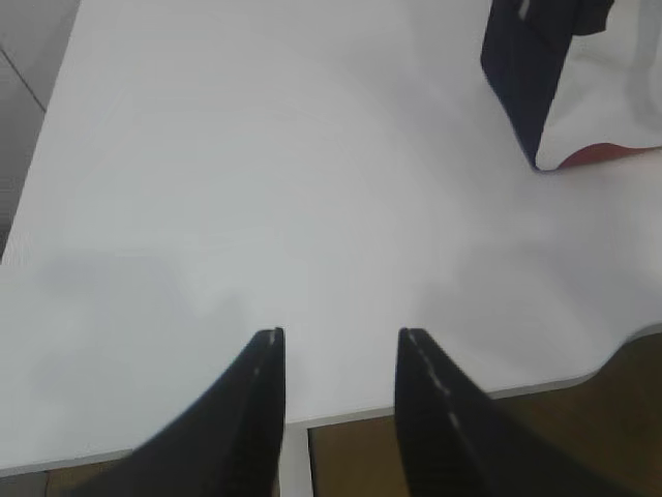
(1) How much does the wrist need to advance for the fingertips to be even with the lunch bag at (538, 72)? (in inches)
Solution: ~10.9 inches
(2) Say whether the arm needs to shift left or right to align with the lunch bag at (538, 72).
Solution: right
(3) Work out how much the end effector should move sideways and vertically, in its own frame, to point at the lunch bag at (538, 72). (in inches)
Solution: right: 5.5 inches and up: 2.0 inches
